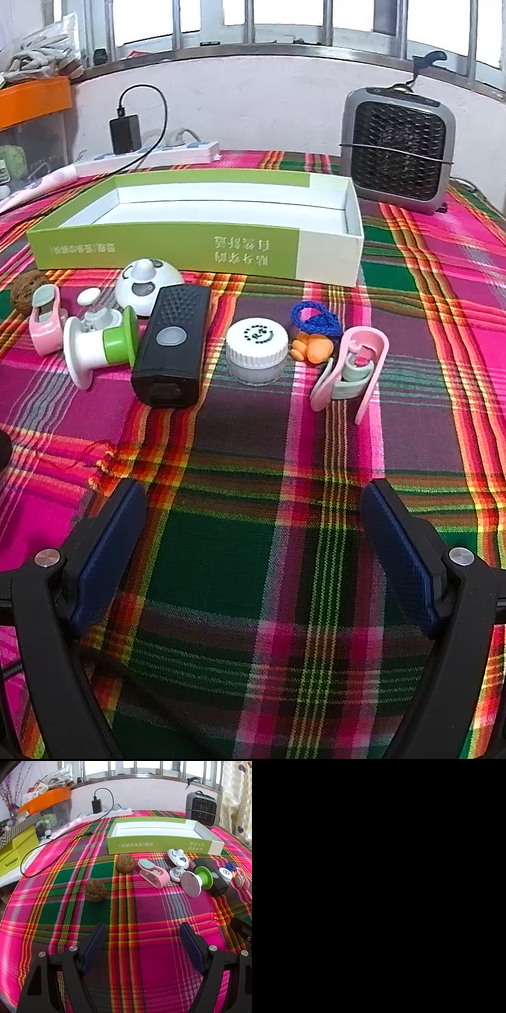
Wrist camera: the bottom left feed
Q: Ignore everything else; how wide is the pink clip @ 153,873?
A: 25 millimetres
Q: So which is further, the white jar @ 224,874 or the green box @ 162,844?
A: the green box
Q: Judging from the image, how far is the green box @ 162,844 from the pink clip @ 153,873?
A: 85 millimetres
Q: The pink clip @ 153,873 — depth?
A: 145 millimetres
